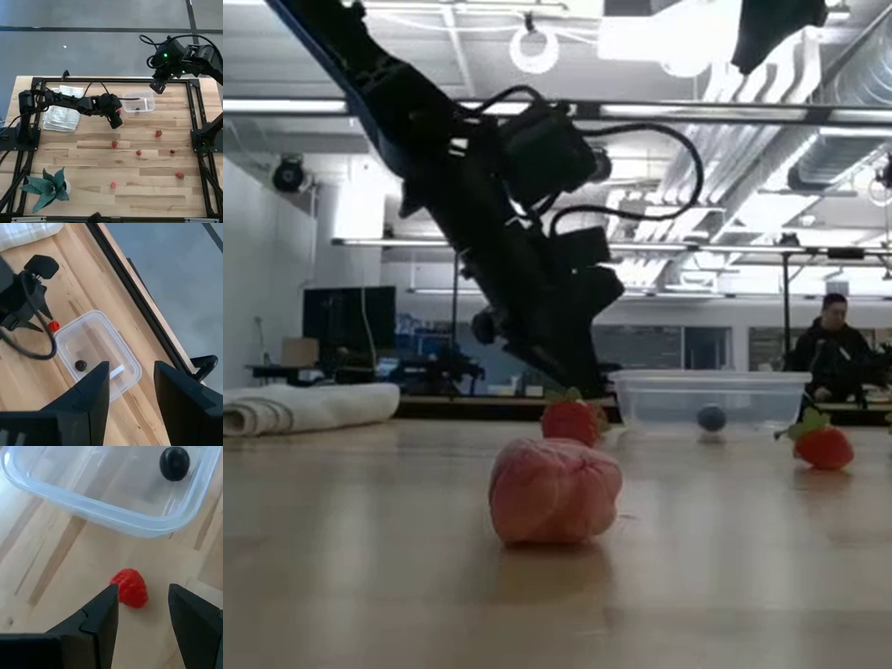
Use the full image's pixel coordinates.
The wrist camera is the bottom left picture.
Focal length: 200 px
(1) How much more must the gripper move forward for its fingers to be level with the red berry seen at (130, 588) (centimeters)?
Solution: Looks like 1.9 cm.
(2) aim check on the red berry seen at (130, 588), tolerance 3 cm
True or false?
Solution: true
